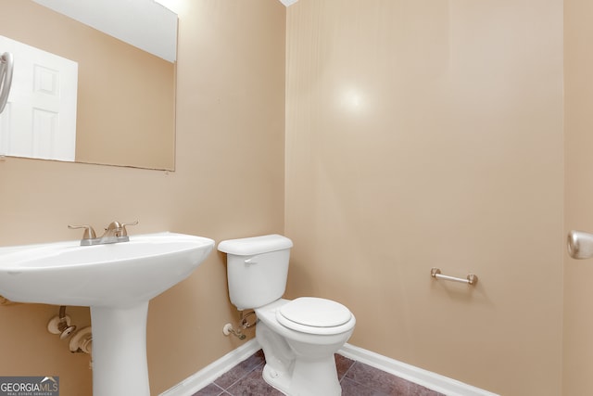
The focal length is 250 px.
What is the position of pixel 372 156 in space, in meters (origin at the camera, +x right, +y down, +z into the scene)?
(0.45, -0.25, 1.50)

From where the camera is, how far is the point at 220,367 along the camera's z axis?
1.41 metres

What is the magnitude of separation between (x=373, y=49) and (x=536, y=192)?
1103 mm

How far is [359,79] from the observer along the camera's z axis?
1542mm

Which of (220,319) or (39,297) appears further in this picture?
(220,319)

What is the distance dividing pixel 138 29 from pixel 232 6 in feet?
2.03

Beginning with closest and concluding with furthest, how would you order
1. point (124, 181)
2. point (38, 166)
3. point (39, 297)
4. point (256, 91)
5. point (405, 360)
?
point (39, 297) < point (38, 166) < point (124, 181) < point (405, 360) < point (256, 91)

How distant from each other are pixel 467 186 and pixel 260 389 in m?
1.45

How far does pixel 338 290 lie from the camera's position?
63.8 inches

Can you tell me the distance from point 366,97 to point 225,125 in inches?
33.4

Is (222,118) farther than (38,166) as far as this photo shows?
Yes

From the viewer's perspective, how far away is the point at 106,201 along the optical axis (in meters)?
1.00

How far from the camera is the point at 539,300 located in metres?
1.09

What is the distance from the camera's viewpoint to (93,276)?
2.07ft

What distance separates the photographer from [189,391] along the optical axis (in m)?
1.26

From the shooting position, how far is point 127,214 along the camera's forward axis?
1.06 meters

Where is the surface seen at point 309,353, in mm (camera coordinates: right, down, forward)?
(57, 708, 1155)

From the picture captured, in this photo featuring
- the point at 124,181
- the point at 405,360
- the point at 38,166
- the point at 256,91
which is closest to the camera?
the point at 38,166

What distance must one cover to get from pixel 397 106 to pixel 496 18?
535 mm

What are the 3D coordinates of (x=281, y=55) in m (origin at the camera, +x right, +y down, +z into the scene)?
(-0.11, -1.04, 1.85)

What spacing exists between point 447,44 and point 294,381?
6.08 feet

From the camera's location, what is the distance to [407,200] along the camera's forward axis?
4.55 ft

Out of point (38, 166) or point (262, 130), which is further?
point (262, 130)
